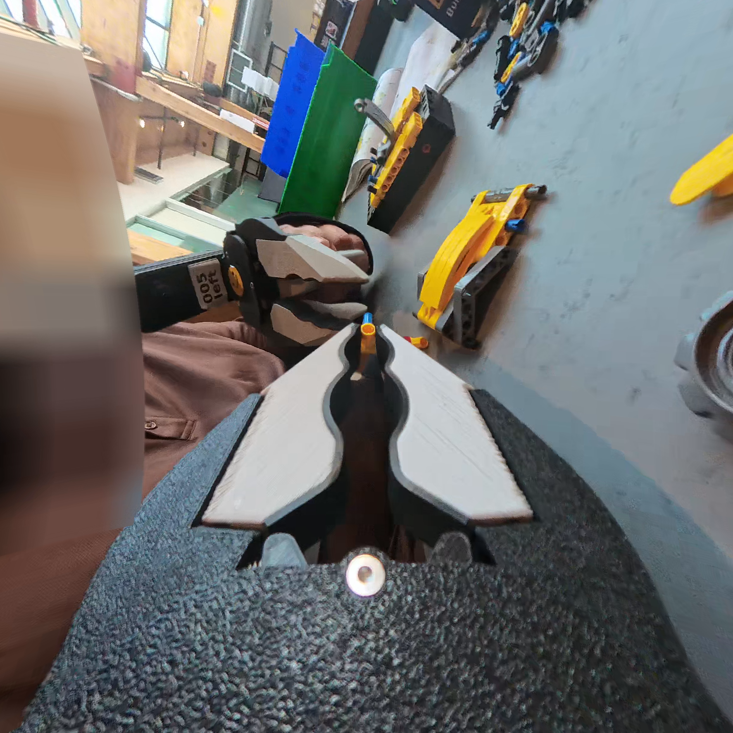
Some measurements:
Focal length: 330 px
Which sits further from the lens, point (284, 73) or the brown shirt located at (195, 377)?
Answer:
Point (284, 73).
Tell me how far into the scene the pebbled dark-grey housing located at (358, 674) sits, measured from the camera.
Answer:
4.2cm.
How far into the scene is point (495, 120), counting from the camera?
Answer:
19.4cm.
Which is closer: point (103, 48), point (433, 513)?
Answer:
Point (433, 513).
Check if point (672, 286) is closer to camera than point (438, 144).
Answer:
Yes.
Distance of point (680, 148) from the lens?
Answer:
10.1cm.
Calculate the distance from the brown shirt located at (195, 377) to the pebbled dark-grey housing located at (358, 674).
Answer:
36.0cm.
